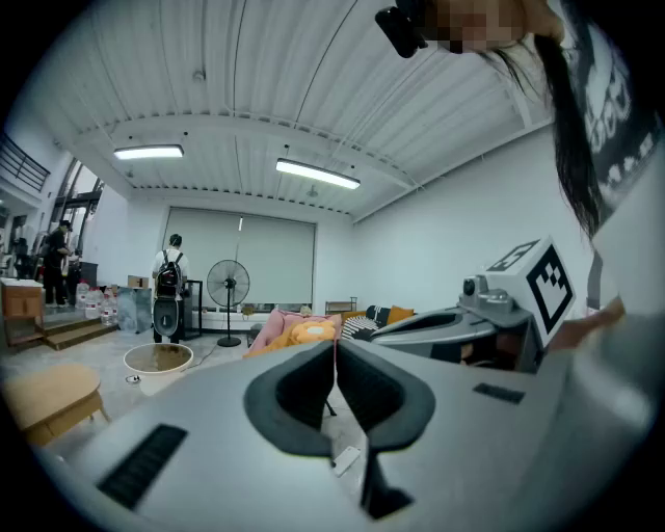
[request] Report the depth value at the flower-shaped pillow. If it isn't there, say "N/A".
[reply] roughly 1.0 metres
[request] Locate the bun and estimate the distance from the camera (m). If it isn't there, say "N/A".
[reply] N/A
